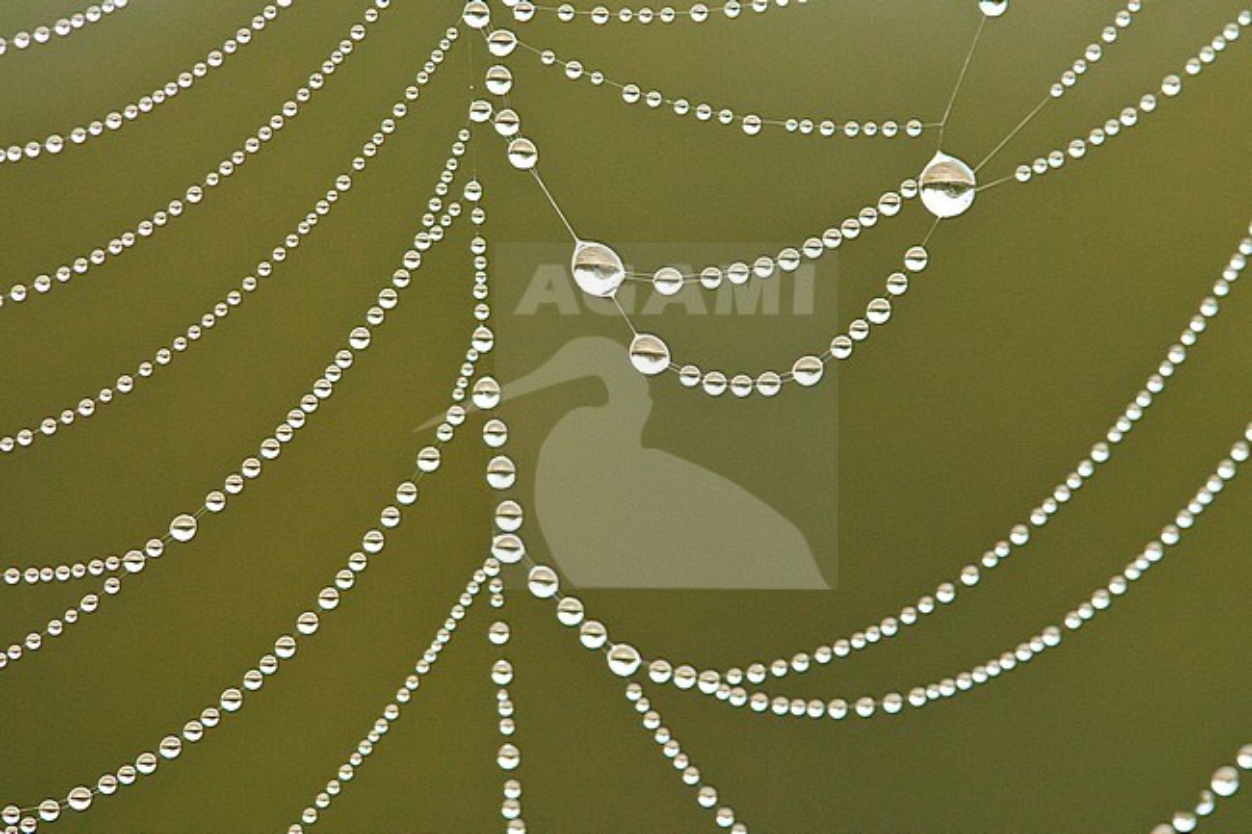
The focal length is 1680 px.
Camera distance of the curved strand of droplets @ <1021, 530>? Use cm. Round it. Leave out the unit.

5

